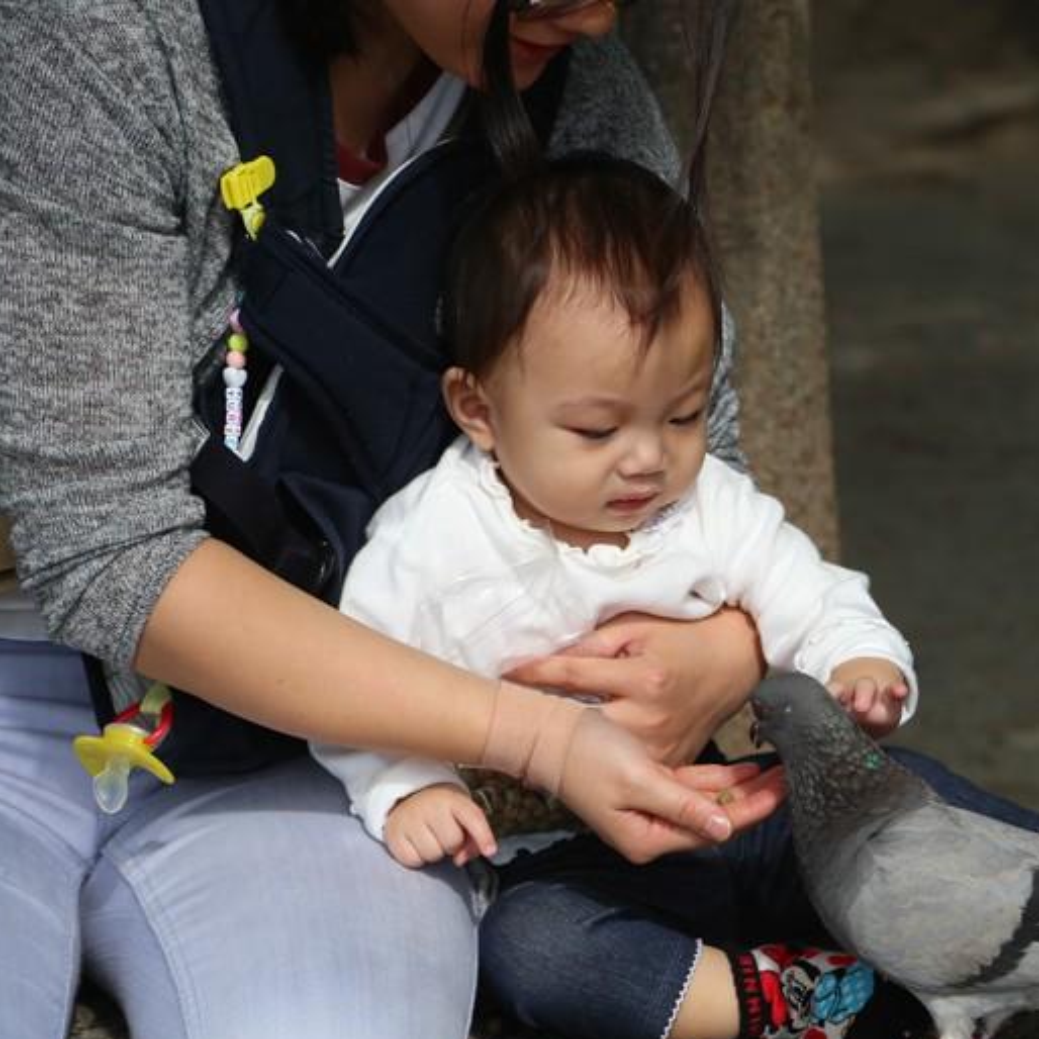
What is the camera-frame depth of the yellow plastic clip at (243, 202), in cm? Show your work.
Edges: (267, 156), (247, 237)
True size across the line of sight ~ 8.6 cm
Apparent size = sqrt((267 - 247)**2 + (237 - 156)**2) = 83 px
Focal length ~ 4900 px
Depth = focal length * true size / apparent size = 4900 * 8.6 / 83 = 507.7 cm
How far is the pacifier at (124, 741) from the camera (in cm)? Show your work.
Edges: (78, 760), (174, 708)
True size across the line of sight ~ 11.5 cm
Apparent size = sqrt((174 - 78)**2 + (760 - 708)**2) = 109 px
Depth = focal length * true size / apparent size = 4900 * 11.5 / 109 = 517.0 cm
